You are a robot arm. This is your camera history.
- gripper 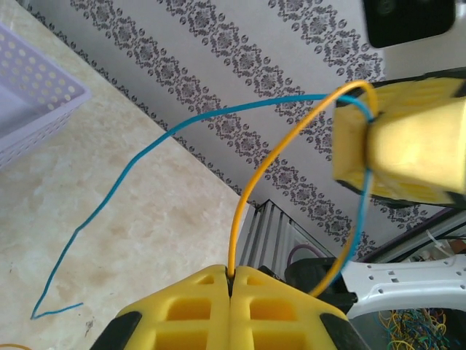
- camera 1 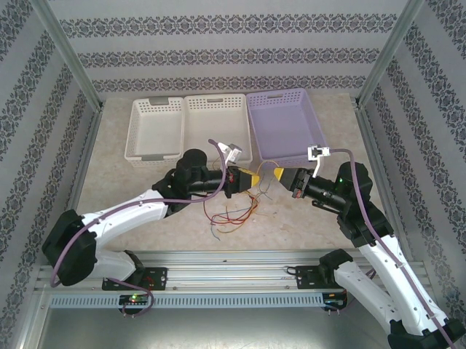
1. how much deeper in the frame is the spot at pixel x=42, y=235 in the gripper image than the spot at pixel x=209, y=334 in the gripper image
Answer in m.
0.260 m
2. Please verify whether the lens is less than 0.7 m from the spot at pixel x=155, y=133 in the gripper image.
yes
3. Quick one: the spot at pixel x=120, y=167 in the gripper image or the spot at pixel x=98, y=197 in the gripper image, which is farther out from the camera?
the spot at pixel x=120, y=167 in the gripper image
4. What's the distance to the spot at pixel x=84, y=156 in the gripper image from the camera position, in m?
0.426 m
